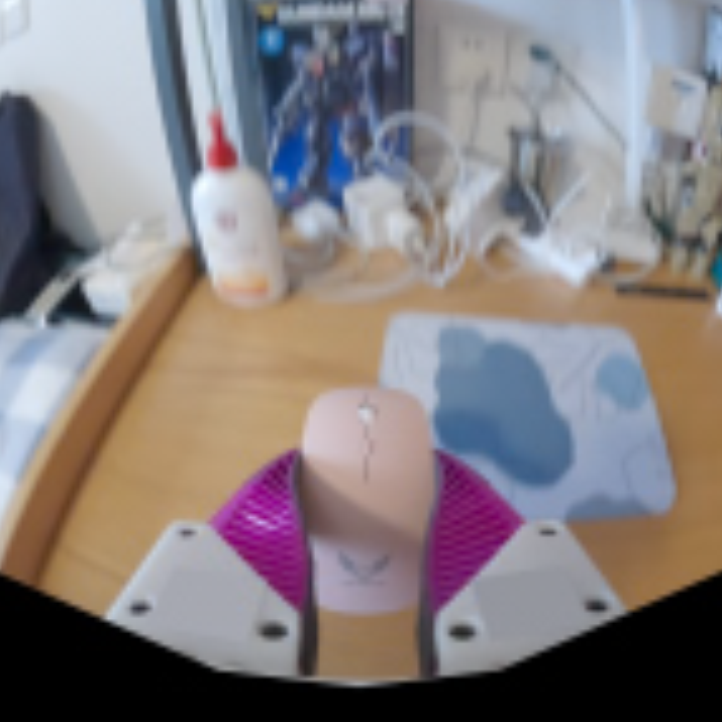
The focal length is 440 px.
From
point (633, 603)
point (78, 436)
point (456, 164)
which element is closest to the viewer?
point (633, 603)

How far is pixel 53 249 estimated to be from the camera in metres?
0.786

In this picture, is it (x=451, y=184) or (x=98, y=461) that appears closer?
(x=98, y=461)

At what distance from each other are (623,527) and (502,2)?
1.990 ft

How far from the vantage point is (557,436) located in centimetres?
36.0

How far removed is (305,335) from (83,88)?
632 mm

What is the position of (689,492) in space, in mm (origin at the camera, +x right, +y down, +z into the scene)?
(295, 136, 303)

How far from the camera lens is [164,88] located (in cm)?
34.5

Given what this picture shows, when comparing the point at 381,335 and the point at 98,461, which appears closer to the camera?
the point at 98,461

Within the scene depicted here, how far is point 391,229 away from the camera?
526mm

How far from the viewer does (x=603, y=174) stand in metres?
0.558

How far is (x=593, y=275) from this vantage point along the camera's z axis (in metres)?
0.498

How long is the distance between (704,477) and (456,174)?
520 millimetres

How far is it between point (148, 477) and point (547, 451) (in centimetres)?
34.4

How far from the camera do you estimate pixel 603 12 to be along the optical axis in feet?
1.239

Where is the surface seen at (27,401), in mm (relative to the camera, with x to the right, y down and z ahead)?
(-403, 70, 423)

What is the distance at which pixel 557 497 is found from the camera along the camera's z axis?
0.324 metres

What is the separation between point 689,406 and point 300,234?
52.9 cm

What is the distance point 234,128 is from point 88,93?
327 millimetres

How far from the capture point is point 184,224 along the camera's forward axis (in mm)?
517

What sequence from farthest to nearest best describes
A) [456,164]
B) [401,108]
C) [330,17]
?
1. [456,164]
2. [401,108]
3. [330,17]

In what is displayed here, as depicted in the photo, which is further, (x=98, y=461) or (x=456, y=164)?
(x=456, y=164)

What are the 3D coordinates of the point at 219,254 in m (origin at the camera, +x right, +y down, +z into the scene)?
(-0.147, -0.106, 0.432)
